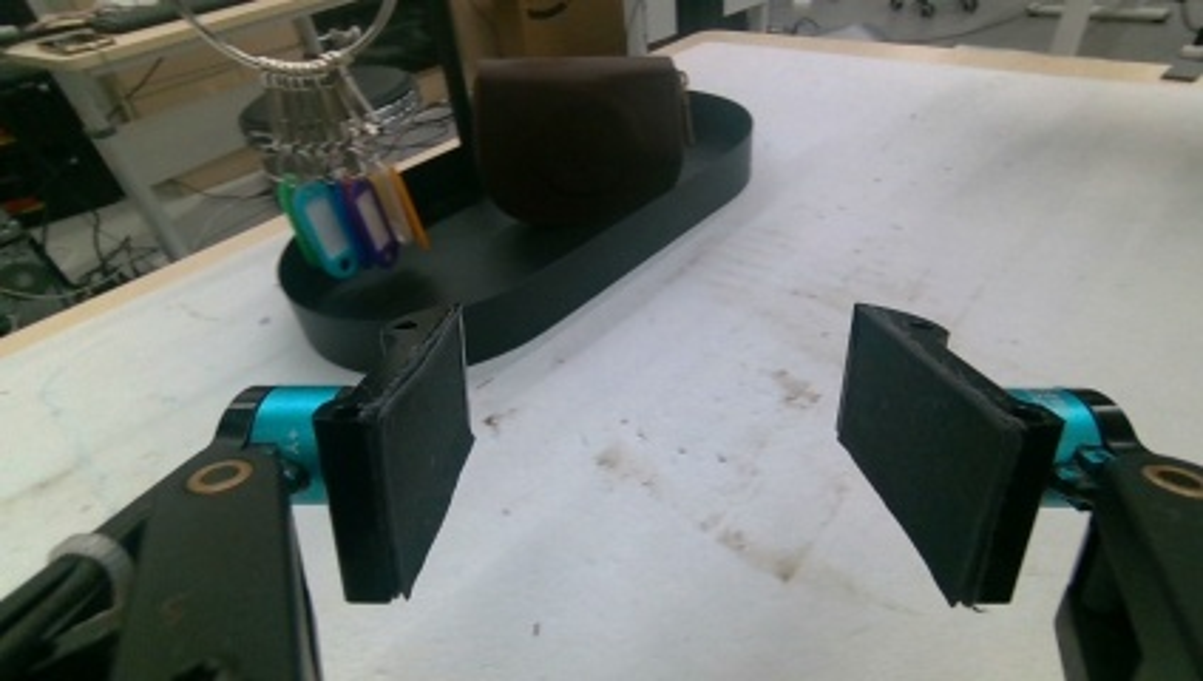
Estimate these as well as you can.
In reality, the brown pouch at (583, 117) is 10.5 cm wide.
